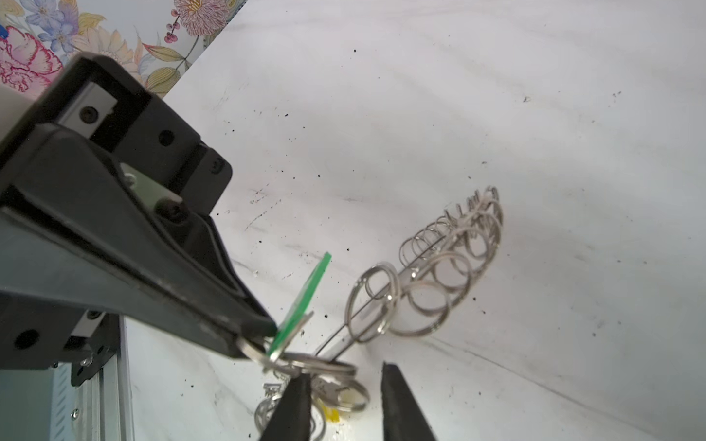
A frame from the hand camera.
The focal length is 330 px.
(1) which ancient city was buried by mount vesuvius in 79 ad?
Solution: pompeii
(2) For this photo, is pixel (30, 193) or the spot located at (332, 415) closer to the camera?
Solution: Pixel (30, 193).
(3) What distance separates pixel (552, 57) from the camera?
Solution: 23.4 cm.
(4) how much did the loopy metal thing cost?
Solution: can't tell from the photo
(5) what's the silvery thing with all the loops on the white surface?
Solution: it looks like a piece of metal wire work made of curled loops along a thin rod.
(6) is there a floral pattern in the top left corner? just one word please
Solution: yes
